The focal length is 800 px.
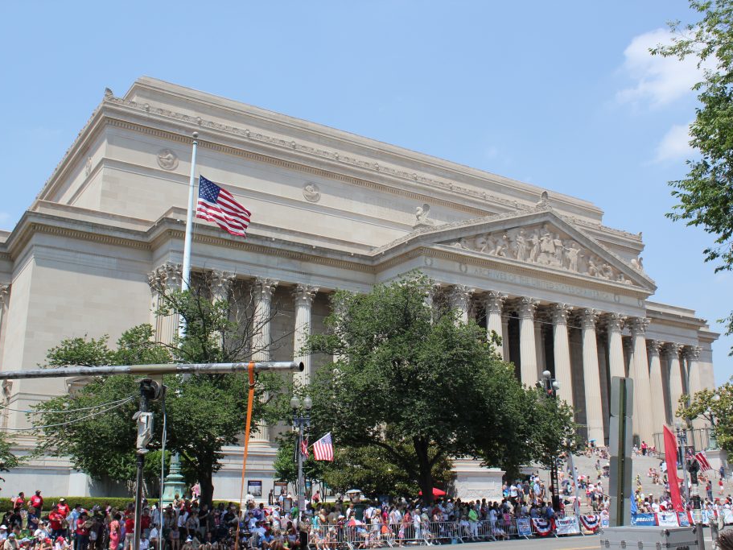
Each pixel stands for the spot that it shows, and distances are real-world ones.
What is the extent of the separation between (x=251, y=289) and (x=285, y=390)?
8.34 m

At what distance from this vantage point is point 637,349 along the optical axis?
5913cm

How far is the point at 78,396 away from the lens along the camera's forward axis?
118 ft

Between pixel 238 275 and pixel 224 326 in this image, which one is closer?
pixel 224 326

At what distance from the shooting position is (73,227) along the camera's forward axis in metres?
46.6

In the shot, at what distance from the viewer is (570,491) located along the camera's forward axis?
44452 millimetres

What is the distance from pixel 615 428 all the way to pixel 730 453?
5174 cm

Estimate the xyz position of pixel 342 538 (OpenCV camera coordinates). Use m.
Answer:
(-0.84, 9.16, 27.78)

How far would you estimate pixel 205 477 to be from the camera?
30.6 meters

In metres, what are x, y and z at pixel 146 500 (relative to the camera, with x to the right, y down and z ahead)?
(-7.87, 8.04, 28.60)

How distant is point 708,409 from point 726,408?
91.4 inches

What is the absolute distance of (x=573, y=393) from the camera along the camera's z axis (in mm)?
62005

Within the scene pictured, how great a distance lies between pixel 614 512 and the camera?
9.52 m

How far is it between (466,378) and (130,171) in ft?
105

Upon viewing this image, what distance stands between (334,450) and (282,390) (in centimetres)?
905

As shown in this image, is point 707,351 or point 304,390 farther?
point 707,351

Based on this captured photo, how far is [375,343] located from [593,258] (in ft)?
92.5

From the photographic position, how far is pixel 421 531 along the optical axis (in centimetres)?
2925

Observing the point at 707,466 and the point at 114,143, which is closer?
the point at 707,466

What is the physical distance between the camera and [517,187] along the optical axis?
257 feet

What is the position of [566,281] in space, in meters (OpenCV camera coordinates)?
(14.07, 0.45, 56.01)

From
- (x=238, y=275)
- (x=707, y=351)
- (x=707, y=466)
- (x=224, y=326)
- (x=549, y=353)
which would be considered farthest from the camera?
(x=707, y=351)

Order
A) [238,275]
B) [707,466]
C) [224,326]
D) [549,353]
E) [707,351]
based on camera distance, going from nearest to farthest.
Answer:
[224,326]
[707,466]
[238,275]
[549,353]
[707,351]
